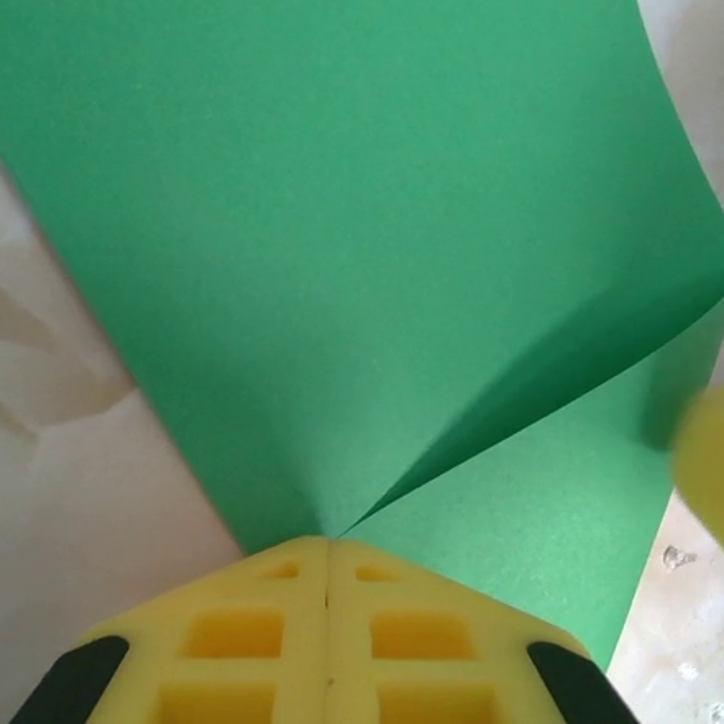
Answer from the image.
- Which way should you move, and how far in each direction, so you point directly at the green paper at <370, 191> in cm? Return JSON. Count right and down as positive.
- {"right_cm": 0.5, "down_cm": -5.1}
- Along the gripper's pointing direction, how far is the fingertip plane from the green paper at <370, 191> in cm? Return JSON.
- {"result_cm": 1.8}
